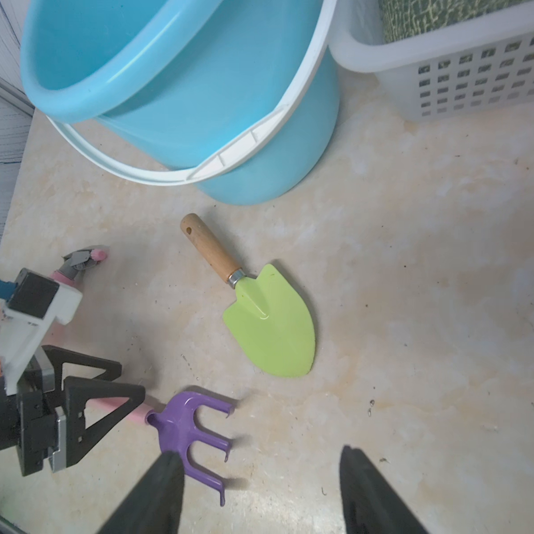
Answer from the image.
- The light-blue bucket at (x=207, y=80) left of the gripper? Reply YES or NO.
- YES
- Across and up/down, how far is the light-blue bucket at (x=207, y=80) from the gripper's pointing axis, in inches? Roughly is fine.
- left: 1in, up: 4in
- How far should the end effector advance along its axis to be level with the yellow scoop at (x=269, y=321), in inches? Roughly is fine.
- 6in
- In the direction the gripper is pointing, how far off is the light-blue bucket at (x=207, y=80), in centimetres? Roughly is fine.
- 13cm
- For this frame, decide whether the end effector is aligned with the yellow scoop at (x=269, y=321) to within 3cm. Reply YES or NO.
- NO
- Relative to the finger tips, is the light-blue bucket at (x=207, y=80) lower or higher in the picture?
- higher
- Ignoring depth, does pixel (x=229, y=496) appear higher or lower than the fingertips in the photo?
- lower
